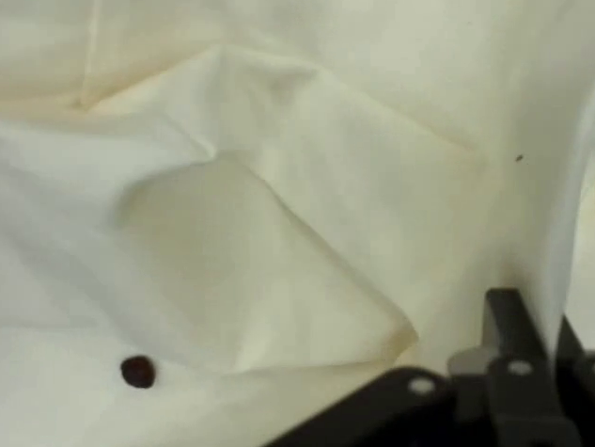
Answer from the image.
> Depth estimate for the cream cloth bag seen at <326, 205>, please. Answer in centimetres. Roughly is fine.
The camera is 22 cm from the cream cloth bag seen at <326, 205>.
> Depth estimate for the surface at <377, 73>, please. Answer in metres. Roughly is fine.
That's 0.21 m.
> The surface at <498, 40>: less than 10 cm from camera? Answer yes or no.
no
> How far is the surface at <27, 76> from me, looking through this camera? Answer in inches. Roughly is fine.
9 in.
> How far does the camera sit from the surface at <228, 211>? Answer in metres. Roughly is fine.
About 0.24 m.
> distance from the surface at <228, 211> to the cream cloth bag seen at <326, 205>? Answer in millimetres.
I get 34 mm.
